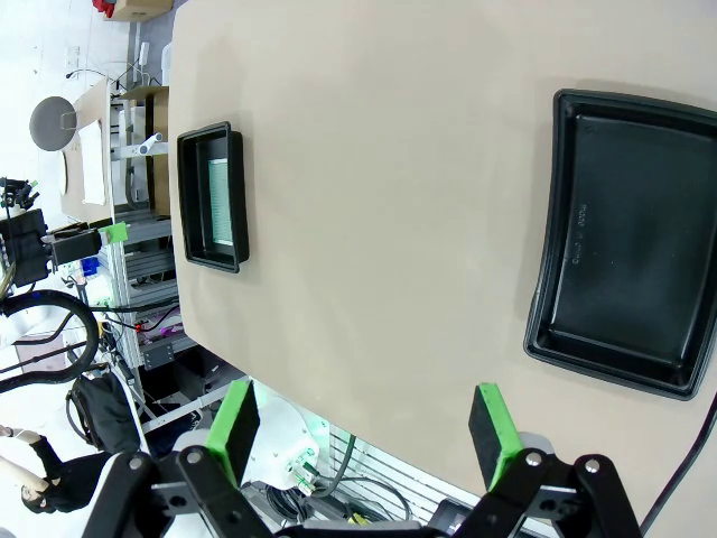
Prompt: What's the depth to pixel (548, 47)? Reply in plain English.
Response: Relative to the camera, pixel (548, 47) sits at a depth of 0.237 metres.

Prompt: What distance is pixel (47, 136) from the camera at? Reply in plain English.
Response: Looking through the camera, pixel (47, 136) is about 1.282 metres away.

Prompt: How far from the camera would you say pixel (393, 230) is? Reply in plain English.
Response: The distance between the camera and pixel (393, 230) comes out to 0.364 metres.

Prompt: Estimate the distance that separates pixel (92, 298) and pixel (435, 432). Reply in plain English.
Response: The distance from pixel (92, 298) to pixel (435, 432) is 1.549 metres.

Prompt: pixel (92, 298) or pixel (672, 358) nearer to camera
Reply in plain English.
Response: Between pixel (92, 298) and pixel (672, 358), the lens is nearest to pixel (672, 358).

